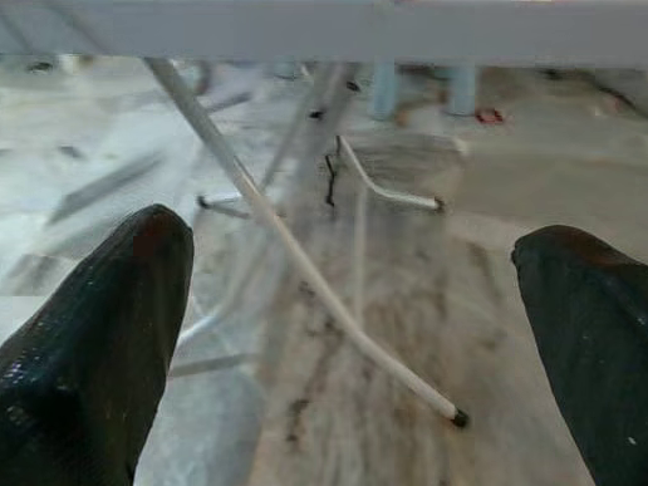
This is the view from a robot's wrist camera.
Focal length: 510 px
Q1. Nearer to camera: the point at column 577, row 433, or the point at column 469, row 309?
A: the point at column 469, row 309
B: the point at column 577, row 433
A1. B

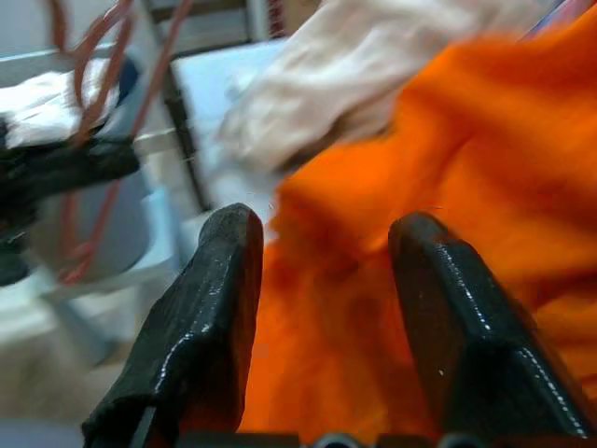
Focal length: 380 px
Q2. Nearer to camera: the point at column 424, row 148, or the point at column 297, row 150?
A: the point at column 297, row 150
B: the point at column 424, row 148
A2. B

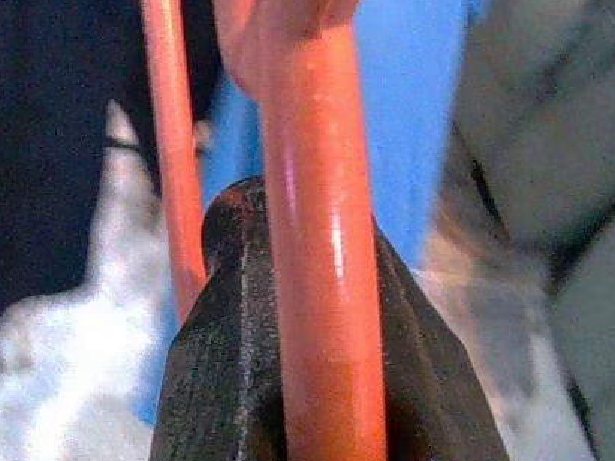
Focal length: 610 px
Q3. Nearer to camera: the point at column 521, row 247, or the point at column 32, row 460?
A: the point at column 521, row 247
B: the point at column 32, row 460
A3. B

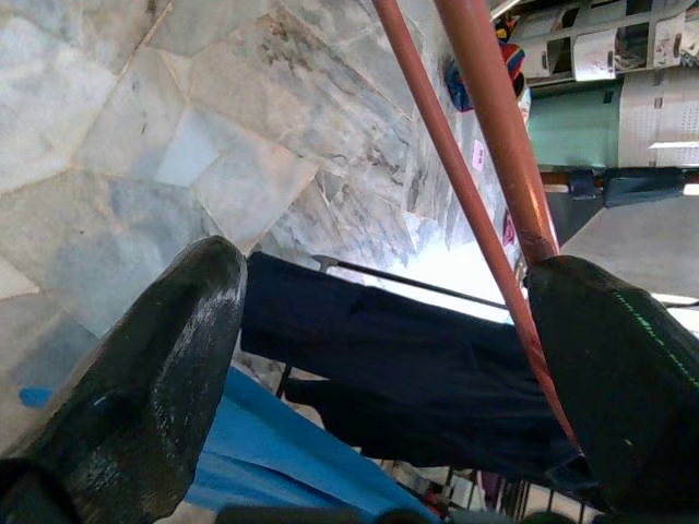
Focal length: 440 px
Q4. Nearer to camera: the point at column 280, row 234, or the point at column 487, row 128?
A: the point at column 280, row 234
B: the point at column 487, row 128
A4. B

